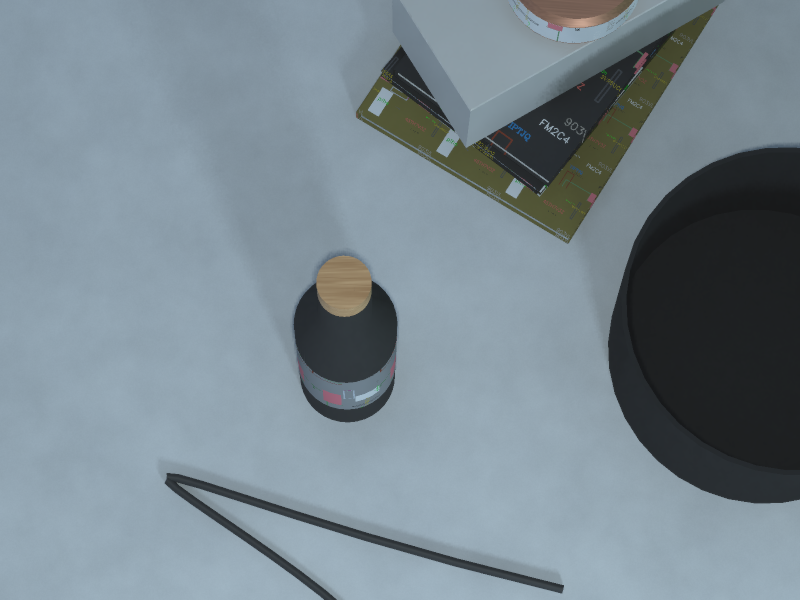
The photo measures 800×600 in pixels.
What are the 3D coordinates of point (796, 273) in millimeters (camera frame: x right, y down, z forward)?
(254, -17, 1565)

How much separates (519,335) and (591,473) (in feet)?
0.33

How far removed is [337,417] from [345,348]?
152mm

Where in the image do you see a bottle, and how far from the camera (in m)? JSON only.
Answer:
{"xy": [346, 342], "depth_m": 1.380}

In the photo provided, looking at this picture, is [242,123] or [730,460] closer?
[730,460]

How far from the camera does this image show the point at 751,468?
142.0 cm

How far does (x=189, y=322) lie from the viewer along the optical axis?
1.56 meters

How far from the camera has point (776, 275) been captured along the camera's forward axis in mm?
1564

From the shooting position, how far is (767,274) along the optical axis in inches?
61.60

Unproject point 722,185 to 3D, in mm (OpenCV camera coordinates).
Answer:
(199, -71, 1513)

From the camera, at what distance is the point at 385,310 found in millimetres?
1398

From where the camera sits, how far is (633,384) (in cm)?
146.1

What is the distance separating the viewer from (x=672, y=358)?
155.0cm

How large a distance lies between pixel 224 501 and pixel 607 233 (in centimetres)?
30.0

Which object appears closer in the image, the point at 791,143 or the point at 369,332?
the point at 369,332

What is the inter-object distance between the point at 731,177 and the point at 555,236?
0.426 ft

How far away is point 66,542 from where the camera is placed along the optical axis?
4.987 feet

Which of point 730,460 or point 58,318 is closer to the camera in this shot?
point 730,460
